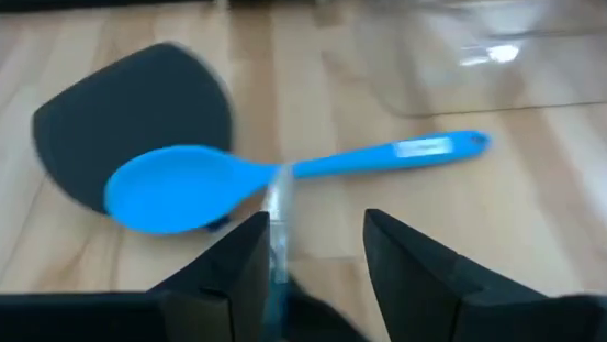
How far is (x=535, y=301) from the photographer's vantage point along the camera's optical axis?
4.5cm

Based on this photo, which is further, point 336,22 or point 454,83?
point 336,22

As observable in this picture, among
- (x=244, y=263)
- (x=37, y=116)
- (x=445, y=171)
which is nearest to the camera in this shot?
(x=244, y=263)

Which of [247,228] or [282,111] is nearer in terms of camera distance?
[247,228]

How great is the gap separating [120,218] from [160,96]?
87 millimetres

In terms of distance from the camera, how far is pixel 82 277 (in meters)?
0.224

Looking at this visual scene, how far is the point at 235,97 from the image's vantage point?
30.8 cm

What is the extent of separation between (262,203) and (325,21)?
0.707 feet

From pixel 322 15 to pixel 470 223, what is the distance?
9.84 inches

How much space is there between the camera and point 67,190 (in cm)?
22.0

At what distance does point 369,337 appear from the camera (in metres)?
0.211

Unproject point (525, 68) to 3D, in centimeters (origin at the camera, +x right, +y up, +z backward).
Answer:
(20.1, 9.3, -32.8)

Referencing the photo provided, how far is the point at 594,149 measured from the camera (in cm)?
28.6

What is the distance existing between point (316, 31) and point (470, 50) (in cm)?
14.8

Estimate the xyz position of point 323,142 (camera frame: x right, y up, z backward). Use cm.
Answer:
(1.5, 2.3, -28.4)

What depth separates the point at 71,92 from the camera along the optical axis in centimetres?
22.6

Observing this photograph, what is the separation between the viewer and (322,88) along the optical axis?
0.315 meters
